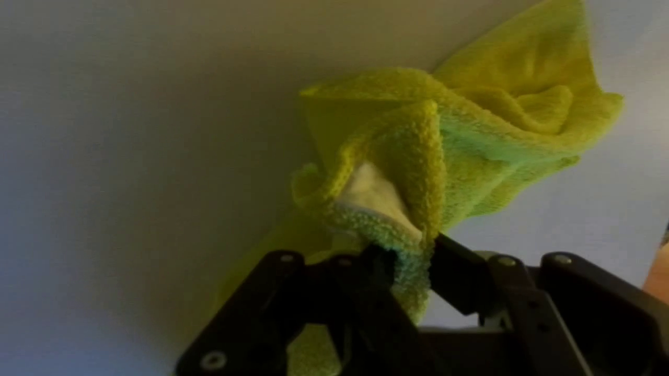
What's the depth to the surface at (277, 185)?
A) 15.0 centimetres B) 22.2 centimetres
B
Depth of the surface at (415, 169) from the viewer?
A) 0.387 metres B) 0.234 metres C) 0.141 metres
C
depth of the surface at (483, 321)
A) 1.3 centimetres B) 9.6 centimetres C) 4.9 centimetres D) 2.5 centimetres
B
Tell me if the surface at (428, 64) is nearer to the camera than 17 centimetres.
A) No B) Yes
A
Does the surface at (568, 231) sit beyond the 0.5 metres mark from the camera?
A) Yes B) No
B
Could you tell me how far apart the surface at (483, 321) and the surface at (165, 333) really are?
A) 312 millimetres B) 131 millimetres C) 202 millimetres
C
